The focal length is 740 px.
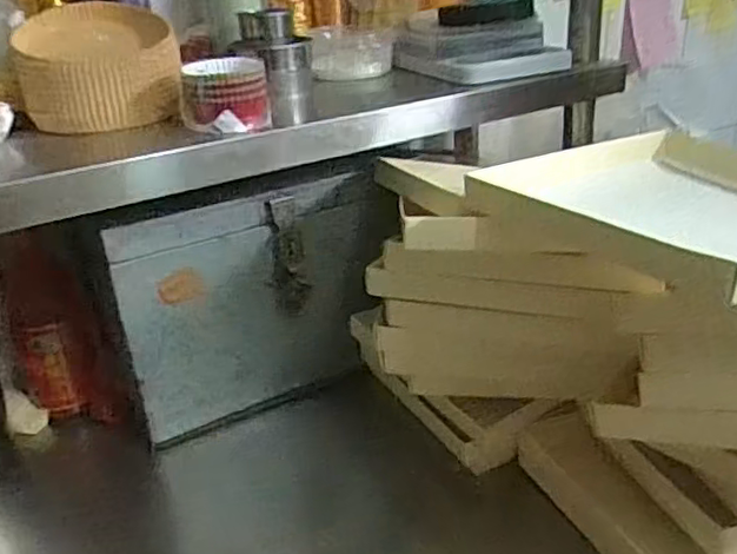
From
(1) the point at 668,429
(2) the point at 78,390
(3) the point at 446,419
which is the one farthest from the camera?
(2) the point at 78,390

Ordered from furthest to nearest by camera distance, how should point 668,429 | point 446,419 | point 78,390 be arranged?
point 78,390
point 446,419
point 668,429

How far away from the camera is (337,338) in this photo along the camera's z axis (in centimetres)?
83.9

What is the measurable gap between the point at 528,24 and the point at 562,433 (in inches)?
18.39

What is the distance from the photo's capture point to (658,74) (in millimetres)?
1262

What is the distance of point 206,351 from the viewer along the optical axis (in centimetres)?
75.8

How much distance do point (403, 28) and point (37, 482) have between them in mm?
668

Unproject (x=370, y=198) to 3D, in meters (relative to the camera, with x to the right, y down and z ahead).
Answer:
(0.002, -0.084, 0.794)

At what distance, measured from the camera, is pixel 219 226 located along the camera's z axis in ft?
2.340

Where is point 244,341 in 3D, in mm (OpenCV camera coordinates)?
(-132, 68, 779)

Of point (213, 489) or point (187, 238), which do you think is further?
point (213, 489)

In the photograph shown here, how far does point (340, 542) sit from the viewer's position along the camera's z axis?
2.887 feet

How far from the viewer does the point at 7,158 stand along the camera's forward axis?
2.240 ft

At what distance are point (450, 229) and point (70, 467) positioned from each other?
0.543 meters

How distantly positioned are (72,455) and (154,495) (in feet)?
0.334

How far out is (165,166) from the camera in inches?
27.24

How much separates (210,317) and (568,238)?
381mm

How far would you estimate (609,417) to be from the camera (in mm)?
674

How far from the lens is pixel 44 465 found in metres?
0.817

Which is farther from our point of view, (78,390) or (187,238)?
(78,390)

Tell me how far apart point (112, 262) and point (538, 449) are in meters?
0.424

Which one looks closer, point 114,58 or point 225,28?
point 114,58

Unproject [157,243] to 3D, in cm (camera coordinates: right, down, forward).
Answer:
(-19.8, -3.1, 68.8)
